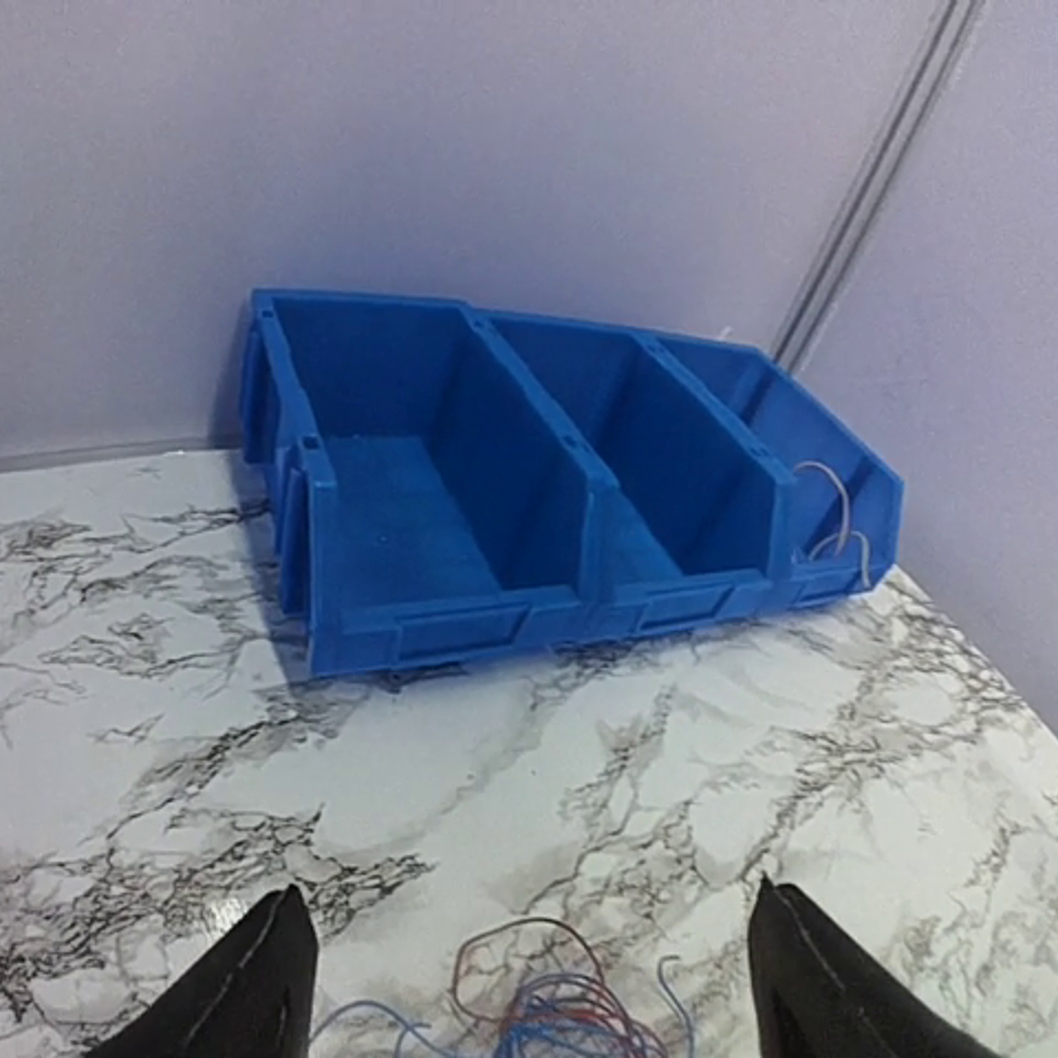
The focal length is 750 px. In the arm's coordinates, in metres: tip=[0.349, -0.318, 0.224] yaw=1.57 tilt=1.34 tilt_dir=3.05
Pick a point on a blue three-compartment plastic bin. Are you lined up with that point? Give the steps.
Blue three-compartment plastic bin: at (499, 483)
Where the gripper would land if it went straight down: below the image
Gap right in the image ≈ 0.036 m
Gap up in the image ≈ 0.341 m
Image right, in the arm's axes = (cos(yaw), sin(yaw)) = (cos(1.57), sin(1.57)) = (0.001, 1.000)
Image up, in the arm's axes = (-sin(yaw), cos(yaw)) = (-1.000, 0.001)
Move = gap right × image right + gap up × image up = 0.036 × (0.001, 1.000) + 0.341 × (-1.000, 0.001) = (-0.341, 0.036) m
Target = tip + move = (0.349, -0.318) + (-0.341, 0.036) = (0.008, -0.282) m
Length of the move = √((-0.341)² + 0.036²) = 0.343 m
Lined up (within 0.02 m)? 0.343 ≥ 0.02, so no
